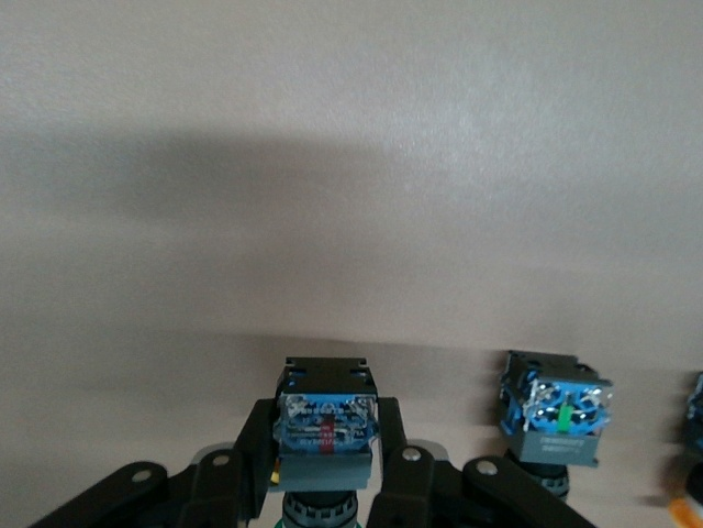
distance camera to the surface at (338,235) (mm) ... 176
distant one of the surface at (638,263), the button located at (326,432) ... surface at (638,263)
the surface at (254,239) ↔ the button located at (326,432) distance (mm) ... 81
camera depth of the surface at (438,112) (mm) ... 165
the surface at (634,96) depth (from camera) (mm) ... 165
camera depth of the surface at (136,386) (mm) ... 190
camera depth of the surface at (82,206) (mm) ... 169
depth of the surface at (254,239) (mm) ... 175
